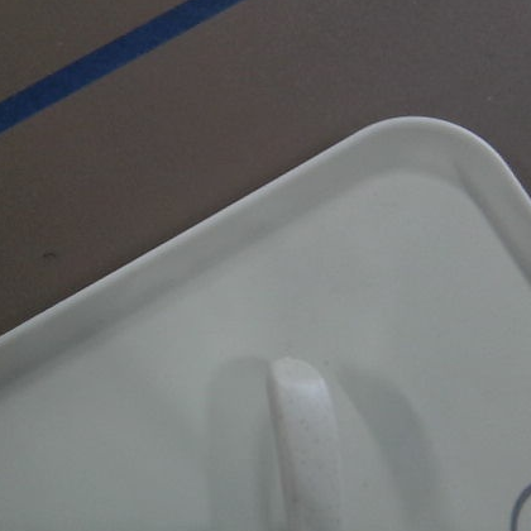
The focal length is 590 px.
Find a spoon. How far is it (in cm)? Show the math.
Location: (305, 463)
Edges: (280, 469), (340, 461)
Span in the image = sqrt((340 - 280)^2 + (469 - 461)^2) = 61 px
Real span: about 1.6 cm
Depth = focal length * real span / span in the image = 590 * 1.6 / 61 = 15.5 cm
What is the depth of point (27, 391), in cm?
18.1
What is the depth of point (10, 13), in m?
0.207
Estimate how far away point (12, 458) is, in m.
0.178
